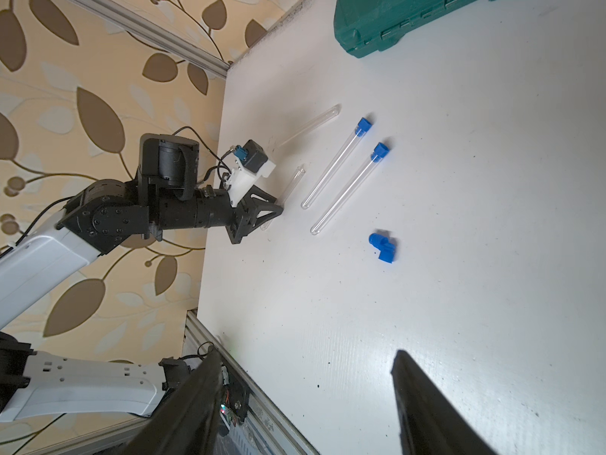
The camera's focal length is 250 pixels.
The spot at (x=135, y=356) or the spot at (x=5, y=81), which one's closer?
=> spot at (x=5, y=81)
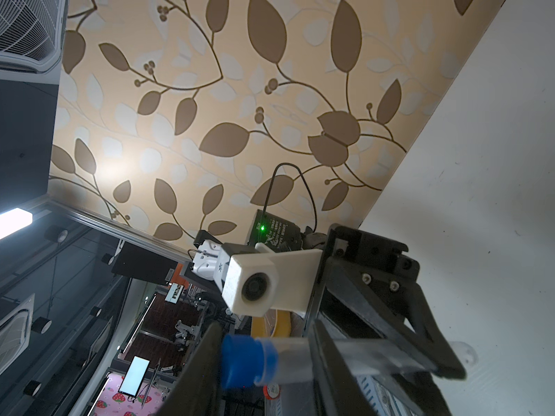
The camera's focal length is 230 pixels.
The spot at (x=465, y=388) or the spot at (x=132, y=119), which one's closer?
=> spot at (x=465, y=388)
